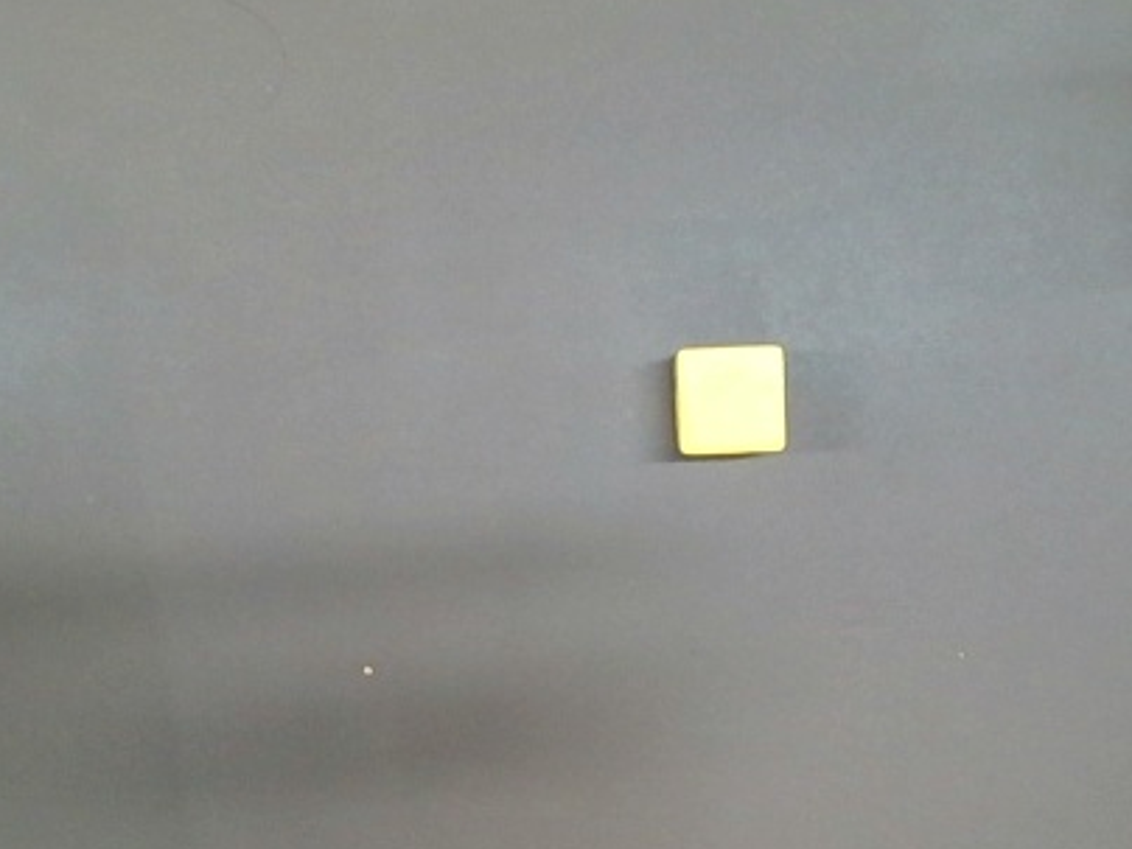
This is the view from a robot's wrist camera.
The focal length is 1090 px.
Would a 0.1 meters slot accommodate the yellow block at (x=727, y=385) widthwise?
Yes
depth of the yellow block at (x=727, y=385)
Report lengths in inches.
19.7
